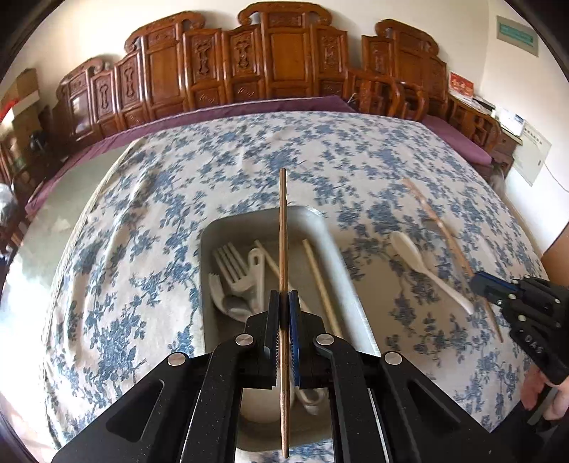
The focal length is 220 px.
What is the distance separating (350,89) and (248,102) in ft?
1.852

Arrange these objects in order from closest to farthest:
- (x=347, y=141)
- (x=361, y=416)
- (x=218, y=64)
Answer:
(x=361, y=416), (x=347, y=141), (x=218, y=64)

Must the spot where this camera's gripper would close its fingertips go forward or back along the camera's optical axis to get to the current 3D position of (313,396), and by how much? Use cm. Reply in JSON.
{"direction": "forward", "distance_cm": 2.2}

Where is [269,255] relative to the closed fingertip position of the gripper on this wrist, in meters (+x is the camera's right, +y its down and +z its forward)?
(-0.017, -0.020, 0.118)

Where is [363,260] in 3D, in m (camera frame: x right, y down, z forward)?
(0.095, 0.021, 0.249)

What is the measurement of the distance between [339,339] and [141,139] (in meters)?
0.712

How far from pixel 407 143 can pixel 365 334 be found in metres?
0.525

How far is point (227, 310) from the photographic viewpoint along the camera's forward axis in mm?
196

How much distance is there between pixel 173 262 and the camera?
248 mm

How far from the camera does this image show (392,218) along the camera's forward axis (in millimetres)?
292

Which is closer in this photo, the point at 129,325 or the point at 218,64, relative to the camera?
the point at 129,325

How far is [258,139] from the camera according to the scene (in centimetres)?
44.5

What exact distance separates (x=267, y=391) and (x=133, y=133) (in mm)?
1331

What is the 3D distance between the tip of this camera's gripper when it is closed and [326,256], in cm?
10.3

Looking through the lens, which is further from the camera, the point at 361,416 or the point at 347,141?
the point at 347,141

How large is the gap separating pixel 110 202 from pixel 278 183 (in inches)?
13.22

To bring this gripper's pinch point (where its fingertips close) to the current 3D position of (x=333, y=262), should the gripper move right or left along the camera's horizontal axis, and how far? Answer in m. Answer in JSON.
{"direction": "right", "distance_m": 0.046}

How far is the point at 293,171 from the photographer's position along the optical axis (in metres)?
0.358

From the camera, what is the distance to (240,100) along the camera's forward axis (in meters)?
1.019

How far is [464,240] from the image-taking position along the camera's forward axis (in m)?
0.266

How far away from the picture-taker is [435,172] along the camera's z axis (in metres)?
0.385

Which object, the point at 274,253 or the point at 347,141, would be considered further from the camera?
the point at 347,141

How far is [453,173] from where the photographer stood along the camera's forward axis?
39.2 cm

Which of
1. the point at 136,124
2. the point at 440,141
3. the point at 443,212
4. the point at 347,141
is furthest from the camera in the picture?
the point at 136,124

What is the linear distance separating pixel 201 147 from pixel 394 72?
4.353 ft

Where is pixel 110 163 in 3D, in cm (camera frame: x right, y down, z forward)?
(-48.5, -22.0, 43.9)

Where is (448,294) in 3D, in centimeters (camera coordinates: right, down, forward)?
(20.7, 6.6, 21.3)
